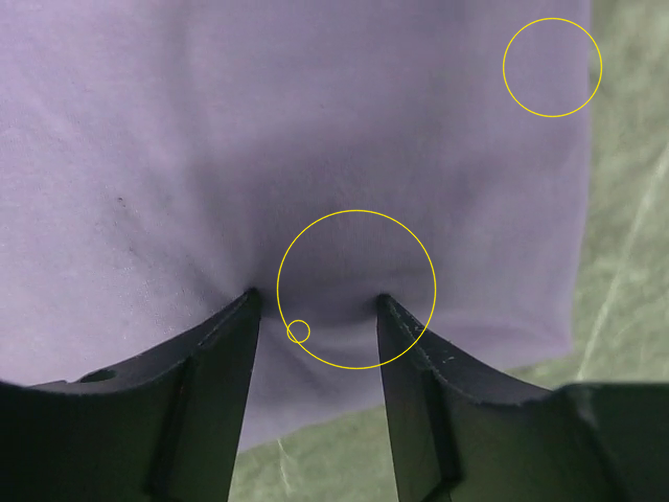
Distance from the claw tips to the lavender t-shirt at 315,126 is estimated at 6.1 cm.
